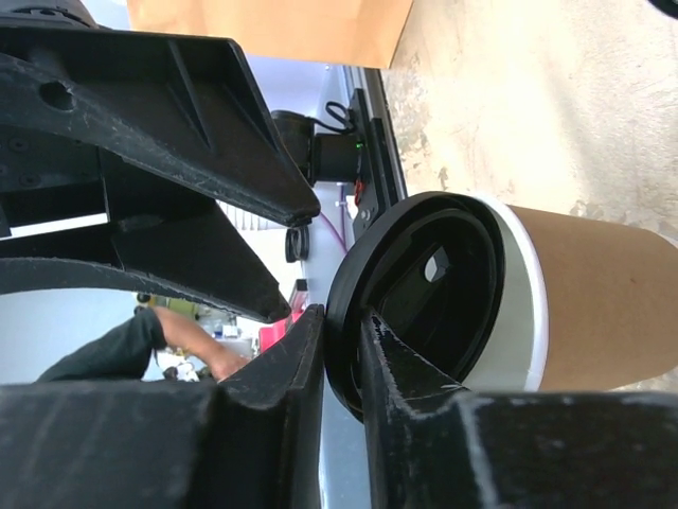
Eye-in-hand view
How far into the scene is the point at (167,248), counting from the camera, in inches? 7.0
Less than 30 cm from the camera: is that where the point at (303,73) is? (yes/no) No.
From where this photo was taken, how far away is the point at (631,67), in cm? 18.9
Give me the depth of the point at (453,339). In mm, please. 177
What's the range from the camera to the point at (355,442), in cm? 58.7
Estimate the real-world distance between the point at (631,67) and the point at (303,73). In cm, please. 69.0
